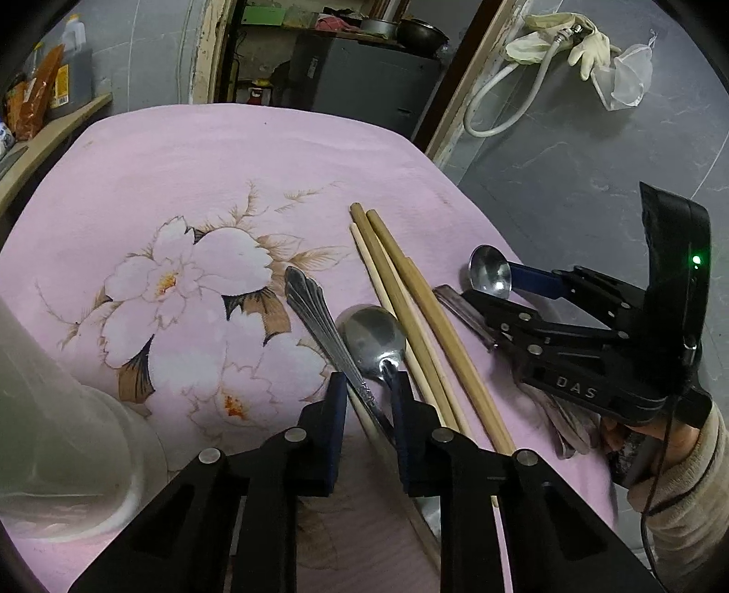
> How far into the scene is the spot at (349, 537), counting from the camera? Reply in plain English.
Relative to the camera, the spot at (349, 537) sits at a depth of 82 mm.
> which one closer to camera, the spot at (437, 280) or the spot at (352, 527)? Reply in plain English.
Between the spot at (352, 527) and the spot at (437, 280), the nearer to the camera turns out to be the spot at (352, 527).
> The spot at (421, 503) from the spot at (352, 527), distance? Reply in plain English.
The real-world distance between the spot at (421, 503) and the spot at (352, 527) is approximately 33 mm.
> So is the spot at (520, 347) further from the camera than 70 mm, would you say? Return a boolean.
true
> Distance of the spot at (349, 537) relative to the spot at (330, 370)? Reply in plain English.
The straight-line distance between the spot at (330, 370) and the spot at (349, 537) is 76 mm.
